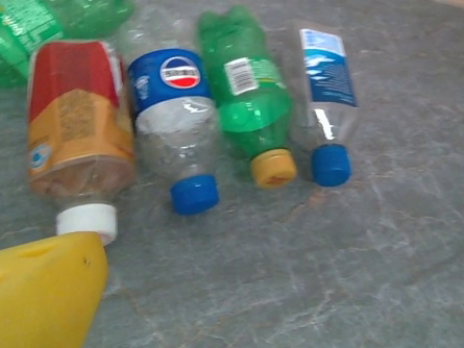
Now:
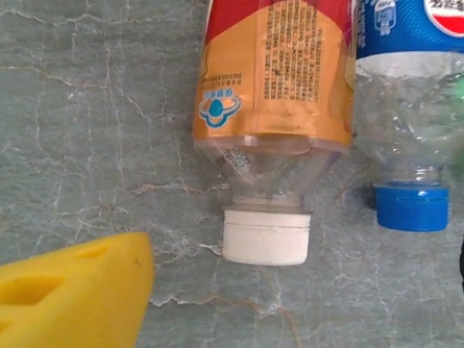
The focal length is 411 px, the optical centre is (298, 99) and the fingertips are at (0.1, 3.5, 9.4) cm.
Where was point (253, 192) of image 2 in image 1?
[72, 200]
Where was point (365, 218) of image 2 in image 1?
[175, 219]
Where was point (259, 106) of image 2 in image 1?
[60, 147]
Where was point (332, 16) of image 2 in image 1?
[99, 93]
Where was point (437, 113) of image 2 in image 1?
[186, 132]
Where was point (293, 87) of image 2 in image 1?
[80, 132]
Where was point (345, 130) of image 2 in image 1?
[122, 151]
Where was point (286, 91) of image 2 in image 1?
[75, 135]
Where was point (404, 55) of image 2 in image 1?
[156, 106]
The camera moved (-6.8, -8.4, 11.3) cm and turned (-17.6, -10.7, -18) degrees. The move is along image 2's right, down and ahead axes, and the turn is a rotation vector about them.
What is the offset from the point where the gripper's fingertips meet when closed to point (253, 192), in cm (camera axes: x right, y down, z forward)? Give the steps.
Same point in image 1: (72, 200)
Lens distortion: small
Corrected for the turn = (72, 200) rotated by (17.6, 10.7, 18) degrees = (164, 14)
Shift in y = 14 - 192 = -178 px
Pixels from centre = 14 - 99 = -85 px
Depth = (focal length * move down - pixels from centre * move ahead) / shift = (411 * (-8.4) - (-85) * 11.3) / (-178) = (-3452.4 - (-960.5)) / (-178) = -2491.9 / (-178) = 14.0 cm
Right of the camera = (x - centre x) * depth / focal length = (253 - 298) * 14.0 / 411 = -1.5 cm
Down from the camera = (y - centre y) * depth / focal length = (192 - 99) * 14.0 / 411 = 3.2 cm
Offset = (right, down, depth) - fingertips = (-1.5, 3.2, 14.0) - (0.1, 3.5, 9.4) = (-1.6, -0.3, 4.6) cm
Between the fingers? no
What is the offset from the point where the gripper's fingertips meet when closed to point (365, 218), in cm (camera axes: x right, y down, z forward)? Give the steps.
Same point in image 1: (175, 219)
Lens distortion: small
Corrected for the turn = (175, 219) rotated by (17.6, 10.7, 18) degrees = (247, 60)
Shift in y = 60 - 218 = -158 px
Pixels from centre = 60 - 99 = -39 px
Depth = (focal length * move down - pixels from centre * move ahead) / shift = (411 * (-8.4) - (-39) * 11.3) / (-158) = (-3452.4 - (-440.7)) / (-158) = -3011.7 / (-158) = 19.1 cm
Right of the camera = (x - centre x) * depth / focal length = (365 - 298) * 19.1 / 411 = 3.1 cm
Down from the camera = (y - centre y) * depth / focal length = (218 - 99) * 19.1 / 411 = 5.5 cm
Offset = (right, down, depth) - fingertips = (3.1, 5.5, 19.1) - (0.1, 3.5, 9.4) = (3.0, 2.0, 9.7) cm
Between the fingers? no
